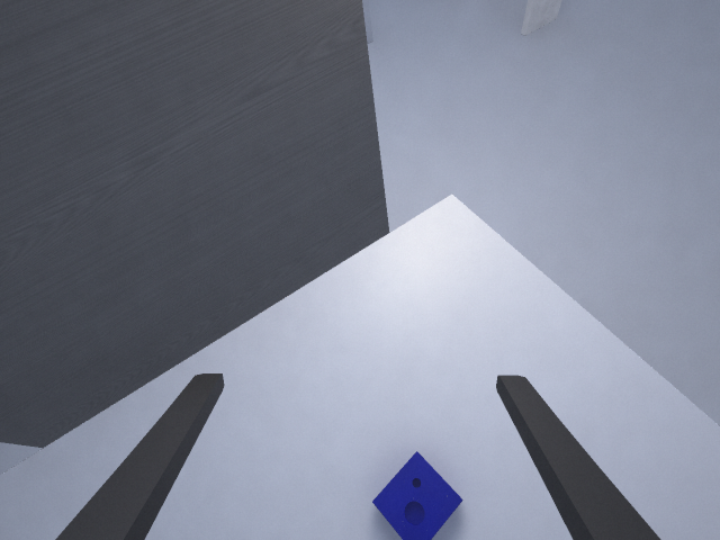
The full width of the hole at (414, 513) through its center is 1.9 cm.
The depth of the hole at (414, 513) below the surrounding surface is 0.6 cm.
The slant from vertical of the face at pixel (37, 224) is 0 deg.
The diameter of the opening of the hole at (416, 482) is 0.8 cm.
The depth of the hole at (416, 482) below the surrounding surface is 0.6 cm.
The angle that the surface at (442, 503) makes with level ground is 0 deg.
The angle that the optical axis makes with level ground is 58 deg.
